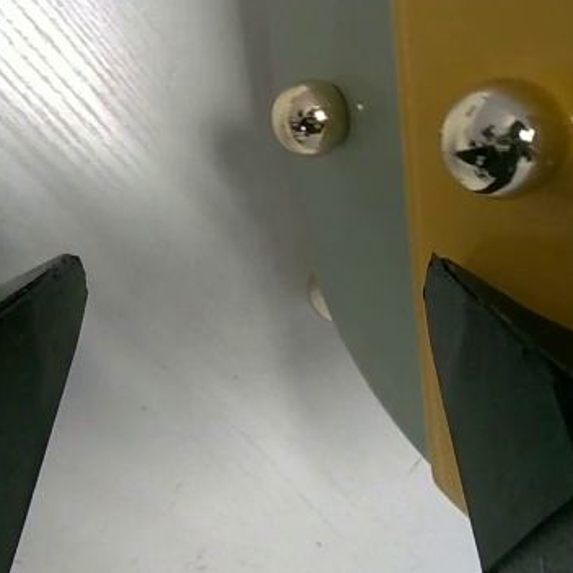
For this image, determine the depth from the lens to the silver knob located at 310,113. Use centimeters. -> 18.2
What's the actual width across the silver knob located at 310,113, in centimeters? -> 2.2
